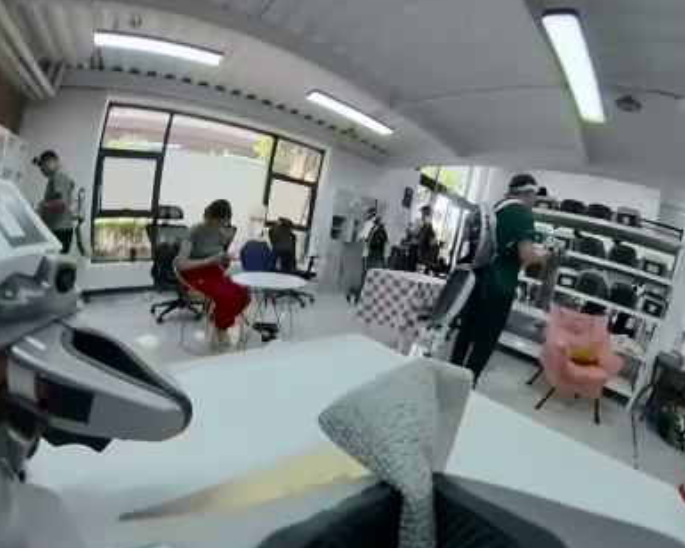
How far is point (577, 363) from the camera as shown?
169.8 cm

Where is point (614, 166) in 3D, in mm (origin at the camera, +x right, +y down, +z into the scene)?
(3422, -1732, 2428)

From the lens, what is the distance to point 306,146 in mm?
5122

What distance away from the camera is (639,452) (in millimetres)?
940

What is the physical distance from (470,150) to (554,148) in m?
1.451

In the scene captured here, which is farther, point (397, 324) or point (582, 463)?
point (397, 324)

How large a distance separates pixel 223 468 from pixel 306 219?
5.222m

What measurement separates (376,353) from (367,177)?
5505 mm

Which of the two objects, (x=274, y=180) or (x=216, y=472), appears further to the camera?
(x=274, y=180)

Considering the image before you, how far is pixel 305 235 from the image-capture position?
5.269 metres

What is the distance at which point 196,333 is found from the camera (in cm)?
266.4

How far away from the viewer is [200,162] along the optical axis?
4.223 meters

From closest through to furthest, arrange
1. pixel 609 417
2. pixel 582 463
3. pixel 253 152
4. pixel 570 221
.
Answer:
pixel 582 463 < pixel 609 417 < pixel 570 221 < pixel 253 152

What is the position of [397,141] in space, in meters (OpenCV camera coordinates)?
(0.930, -2.550, 4.997)

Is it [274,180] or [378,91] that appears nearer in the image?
[378,91]

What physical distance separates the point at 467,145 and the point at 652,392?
14.875 ft

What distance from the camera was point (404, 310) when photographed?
7.943 ft

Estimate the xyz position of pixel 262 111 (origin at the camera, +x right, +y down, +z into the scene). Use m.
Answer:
(-1.369, -2.629, 4.316)

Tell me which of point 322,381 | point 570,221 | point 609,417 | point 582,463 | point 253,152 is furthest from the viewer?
point 253,152

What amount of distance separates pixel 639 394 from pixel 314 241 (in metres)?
5.550

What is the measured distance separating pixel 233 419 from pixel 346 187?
5428 mm

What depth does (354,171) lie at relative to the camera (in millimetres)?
5466

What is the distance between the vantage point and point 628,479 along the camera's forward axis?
0.160 metres
